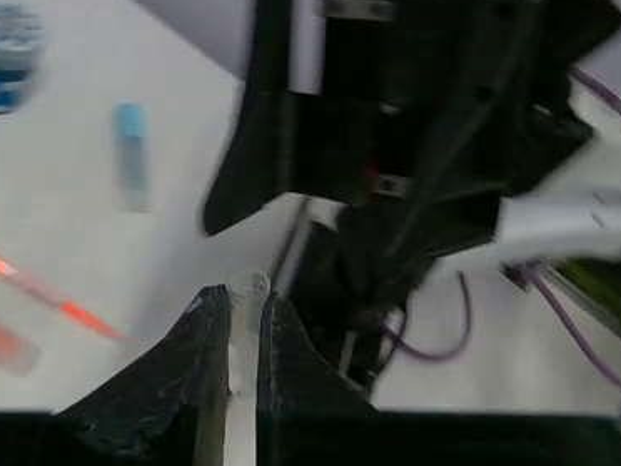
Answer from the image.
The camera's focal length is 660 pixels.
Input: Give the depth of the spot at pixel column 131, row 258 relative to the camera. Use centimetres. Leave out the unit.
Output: 52.3
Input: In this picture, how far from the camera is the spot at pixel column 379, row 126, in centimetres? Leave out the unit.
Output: 30.3
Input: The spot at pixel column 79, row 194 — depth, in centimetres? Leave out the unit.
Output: 52.8
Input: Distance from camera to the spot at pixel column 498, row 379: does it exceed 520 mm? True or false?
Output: true
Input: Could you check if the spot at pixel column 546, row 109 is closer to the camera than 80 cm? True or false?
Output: true
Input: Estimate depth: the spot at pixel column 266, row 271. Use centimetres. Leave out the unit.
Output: 60.6
